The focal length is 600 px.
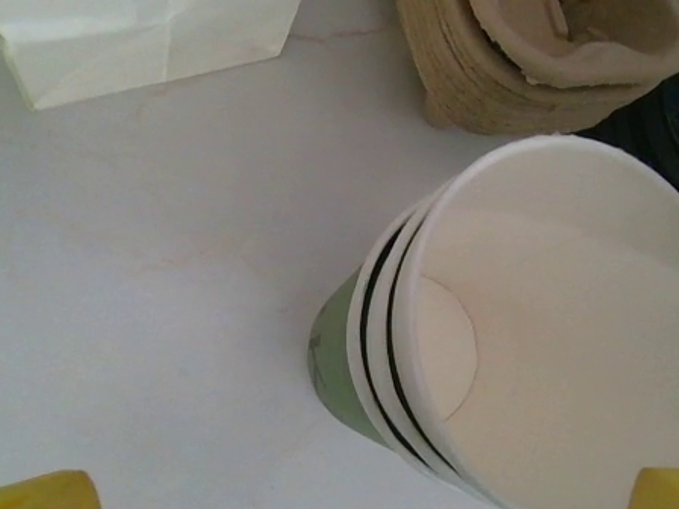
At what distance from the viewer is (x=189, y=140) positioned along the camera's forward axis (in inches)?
10.23

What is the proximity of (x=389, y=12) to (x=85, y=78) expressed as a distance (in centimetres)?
15.1

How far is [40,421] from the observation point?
22.1cm

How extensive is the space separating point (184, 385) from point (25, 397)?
0.057 metres

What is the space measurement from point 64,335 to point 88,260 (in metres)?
0.030

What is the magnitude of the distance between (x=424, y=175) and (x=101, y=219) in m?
0.147

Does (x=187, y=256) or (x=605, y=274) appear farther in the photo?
(x=187, y=256)

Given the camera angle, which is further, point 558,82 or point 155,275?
point 155,275

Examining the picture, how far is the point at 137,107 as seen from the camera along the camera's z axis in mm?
256

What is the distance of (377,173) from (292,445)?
129 millimetres

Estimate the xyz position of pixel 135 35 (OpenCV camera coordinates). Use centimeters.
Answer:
(-7.2, -7.8, 21.6)

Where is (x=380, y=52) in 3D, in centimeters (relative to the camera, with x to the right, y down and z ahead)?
(2.0, -9.9, 29.8)

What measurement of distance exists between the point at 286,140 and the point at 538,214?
134 mm

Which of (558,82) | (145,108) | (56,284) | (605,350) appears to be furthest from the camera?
(145,108)

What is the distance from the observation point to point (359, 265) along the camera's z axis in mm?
271

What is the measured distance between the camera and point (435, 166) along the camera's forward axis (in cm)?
29.3

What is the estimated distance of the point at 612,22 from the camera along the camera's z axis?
257 millimetres

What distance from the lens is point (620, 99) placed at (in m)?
0.234

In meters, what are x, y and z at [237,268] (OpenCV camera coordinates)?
(-0.043, 0.006, 0.254)

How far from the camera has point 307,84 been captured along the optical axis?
0.282 m

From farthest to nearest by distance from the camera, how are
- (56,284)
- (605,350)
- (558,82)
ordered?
(56,284)
(558,82)
(605,350)

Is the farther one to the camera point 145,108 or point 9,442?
point 145,108

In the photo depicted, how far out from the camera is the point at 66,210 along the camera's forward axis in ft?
0.785
